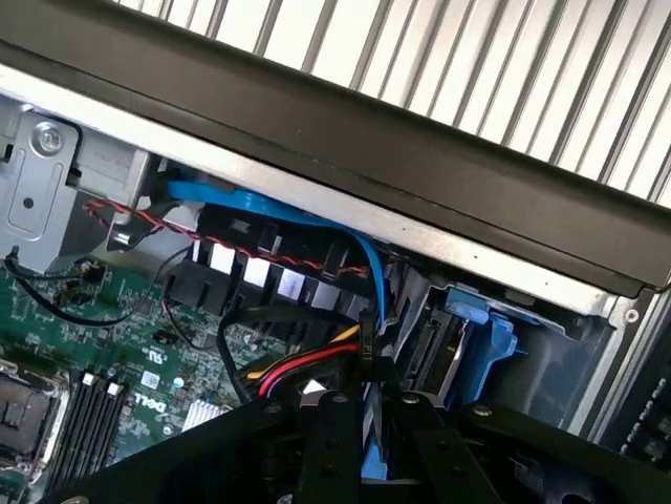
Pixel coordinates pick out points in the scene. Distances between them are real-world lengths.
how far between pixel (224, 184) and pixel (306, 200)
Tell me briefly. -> Approximately 1.3 inches.
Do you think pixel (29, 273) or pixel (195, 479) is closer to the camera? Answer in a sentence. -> That's pixel (195, 479).
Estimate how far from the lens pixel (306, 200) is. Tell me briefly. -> Roughly 6.1 inches from the viewpoint.
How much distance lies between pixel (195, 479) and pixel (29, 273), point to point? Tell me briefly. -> Close to 12.5 inches.
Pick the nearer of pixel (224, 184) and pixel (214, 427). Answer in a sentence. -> It looks like pixel (214, 427) is nearer.
